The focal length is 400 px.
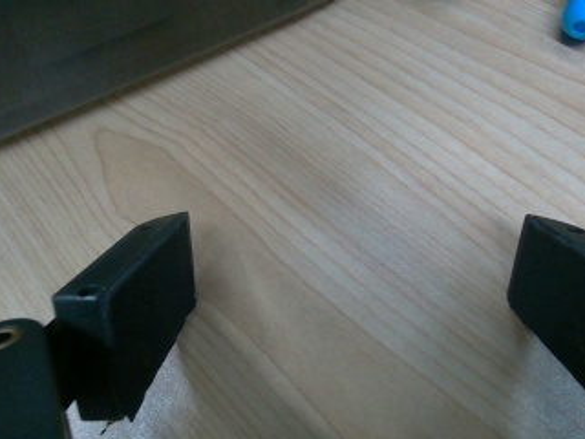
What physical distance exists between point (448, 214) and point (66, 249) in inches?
4.18

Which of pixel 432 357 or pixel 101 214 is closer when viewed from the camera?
pixel 432 357

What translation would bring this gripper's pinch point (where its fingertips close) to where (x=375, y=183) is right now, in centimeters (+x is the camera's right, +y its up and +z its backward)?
(1.0, 1.7, -0.4)

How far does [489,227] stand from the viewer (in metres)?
0.107

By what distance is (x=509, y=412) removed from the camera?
0.283ft

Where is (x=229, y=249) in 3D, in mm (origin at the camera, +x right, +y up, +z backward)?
(-17, -8, -109)

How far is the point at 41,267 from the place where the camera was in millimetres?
109

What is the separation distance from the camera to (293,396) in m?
0.091

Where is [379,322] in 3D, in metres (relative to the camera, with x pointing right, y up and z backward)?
(0.022, -0.026, -0.097)

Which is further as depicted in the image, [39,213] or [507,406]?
[39,213]

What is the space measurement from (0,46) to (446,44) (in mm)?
141

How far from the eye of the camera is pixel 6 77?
0.120 metres

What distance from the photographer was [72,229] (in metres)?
0.114

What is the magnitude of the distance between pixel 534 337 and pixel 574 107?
0.265 feet

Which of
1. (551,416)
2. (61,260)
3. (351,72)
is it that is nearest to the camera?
(551,416)

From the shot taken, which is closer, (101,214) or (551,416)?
(551,416)

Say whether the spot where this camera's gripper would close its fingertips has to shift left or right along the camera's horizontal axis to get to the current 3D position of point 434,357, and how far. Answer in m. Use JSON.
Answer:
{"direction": "right", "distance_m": 0.019}

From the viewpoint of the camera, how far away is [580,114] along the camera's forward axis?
12.4 cm

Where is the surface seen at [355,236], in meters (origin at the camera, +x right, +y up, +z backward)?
(0.017, -0.005, -0.108)

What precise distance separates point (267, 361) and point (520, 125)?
0.105 metres

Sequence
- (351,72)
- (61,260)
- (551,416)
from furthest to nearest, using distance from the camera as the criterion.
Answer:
(351,72) → (61,260) → (551,416)

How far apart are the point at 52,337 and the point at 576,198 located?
0.130 metres

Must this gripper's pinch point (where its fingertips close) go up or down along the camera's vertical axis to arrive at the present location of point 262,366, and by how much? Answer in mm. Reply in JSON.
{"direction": "down", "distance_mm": 28}

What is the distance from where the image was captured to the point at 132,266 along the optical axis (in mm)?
68

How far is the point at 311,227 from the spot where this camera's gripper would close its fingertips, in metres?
0.010

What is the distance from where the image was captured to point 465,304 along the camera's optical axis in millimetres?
98
